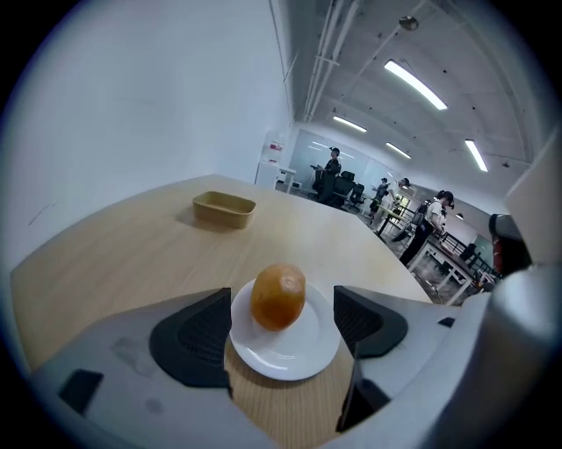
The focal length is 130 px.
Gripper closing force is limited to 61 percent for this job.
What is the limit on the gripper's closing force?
61 percent
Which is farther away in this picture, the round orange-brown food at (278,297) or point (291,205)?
Point (291,205)
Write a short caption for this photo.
A gripper reaches toward a table in a large workspace where several people are standing in the background.
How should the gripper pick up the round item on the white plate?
Close the fingers gently around its sides and lift it straight up without squeezing hard.
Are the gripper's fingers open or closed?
Open
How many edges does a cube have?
12 edges
